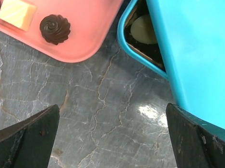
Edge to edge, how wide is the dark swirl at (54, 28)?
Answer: 28 mm.
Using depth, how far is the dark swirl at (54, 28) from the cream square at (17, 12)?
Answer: 38 mm.
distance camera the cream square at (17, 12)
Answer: 172 mm.
